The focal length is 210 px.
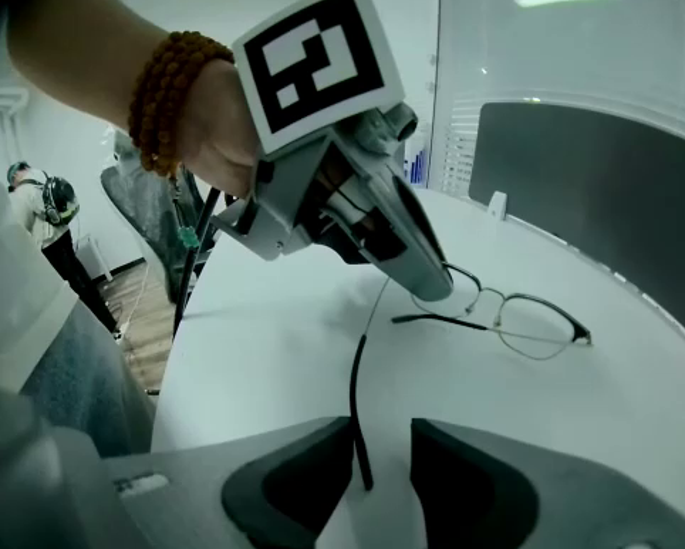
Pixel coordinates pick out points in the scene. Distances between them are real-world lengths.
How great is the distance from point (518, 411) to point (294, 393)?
15.4 centimetres

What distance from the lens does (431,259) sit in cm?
12.8

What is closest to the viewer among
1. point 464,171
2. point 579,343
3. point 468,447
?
point 468,447

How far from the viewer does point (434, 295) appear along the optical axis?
0.144 m

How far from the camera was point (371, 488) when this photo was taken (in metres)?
0.078

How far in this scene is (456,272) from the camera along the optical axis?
238 mm

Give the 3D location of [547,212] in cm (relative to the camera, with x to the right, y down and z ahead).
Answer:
(38.5, -13.8, 29.9)

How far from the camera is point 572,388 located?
9.0 centimetres

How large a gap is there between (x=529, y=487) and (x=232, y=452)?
9.0cm

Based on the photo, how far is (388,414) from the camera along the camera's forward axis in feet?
0.369

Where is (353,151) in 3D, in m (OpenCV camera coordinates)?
(0.003, -0.056, 0.094)

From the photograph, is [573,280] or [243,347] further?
[573,280]

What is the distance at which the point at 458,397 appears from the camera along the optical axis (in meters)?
0.113

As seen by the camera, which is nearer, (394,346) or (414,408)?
(414,408)

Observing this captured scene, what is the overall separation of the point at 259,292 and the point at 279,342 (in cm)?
8.4

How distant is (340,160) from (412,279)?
0.276 ft

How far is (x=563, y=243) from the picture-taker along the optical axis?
27.6 centimetres
